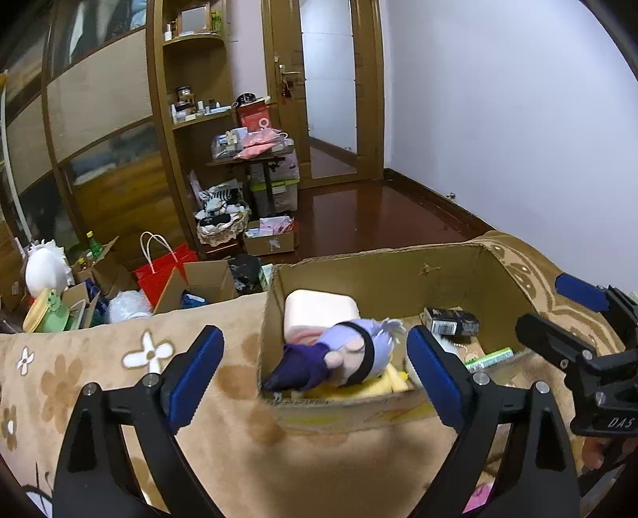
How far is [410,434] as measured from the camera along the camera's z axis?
0.605 feet

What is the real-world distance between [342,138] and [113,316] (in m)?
1.881

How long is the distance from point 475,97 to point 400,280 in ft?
4.546

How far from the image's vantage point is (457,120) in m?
1.119

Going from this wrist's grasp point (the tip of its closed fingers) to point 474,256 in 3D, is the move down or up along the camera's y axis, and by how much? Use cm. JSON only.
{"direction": "up", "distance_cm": 3.9}

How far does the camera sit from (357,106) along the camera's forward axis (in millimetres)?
1614

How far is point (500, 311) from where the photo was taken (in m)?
0.210

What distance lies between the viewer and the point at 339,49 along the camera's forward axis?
132.2 cm

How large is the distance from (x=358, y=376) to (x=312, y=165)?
189.9 centimetres

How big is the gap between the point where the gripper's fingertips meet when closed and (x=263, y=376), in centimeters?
6.0

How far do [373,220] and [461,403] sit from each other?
59.25 inches

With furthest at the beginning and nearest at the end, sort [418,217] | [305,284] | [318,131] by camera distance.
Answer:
[318,131] → [418,217] → [305,284]

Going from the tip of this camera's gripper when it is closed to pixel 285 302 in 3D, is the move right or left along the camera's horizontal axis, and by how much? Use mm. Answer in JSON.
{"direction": "left", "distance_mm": 32}

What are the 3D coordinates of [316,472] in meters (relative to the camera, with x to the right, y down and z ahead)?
(0.001, 0.196, 0.164)

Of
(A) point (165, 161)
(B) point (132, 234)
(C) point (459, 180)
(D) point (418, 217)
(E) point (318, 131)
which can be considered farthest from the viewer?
(E) point (318, 131)

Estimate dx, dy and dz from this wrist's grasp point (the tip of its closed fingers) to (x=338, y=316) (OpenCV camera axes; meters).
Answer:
(0.023, 0.021, 0.110)

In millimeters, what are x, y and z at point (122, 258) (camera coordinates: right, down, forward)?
(-1131, -12, 1118)

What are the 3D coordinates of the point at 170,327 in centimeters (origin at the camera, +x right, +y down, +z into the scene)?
(-21.7, 10.0, 31.2)

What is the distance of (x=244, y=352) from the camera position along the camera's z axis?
281 mm

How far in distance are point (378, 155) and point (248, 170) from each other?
3.752 ft

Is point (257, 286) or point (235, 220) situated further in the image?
point (235, 220)

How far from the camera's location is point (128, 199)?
994mm

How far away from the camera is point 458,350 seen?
24.4 cm

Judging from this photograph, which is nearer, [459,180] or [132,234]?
[132,234]

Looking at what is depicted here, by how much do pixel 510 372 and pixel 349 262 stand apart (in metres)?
0.192

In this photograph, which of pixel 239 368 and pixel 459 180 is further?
pixel 459 180

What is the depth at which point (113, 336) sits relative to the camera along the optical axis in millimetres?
291
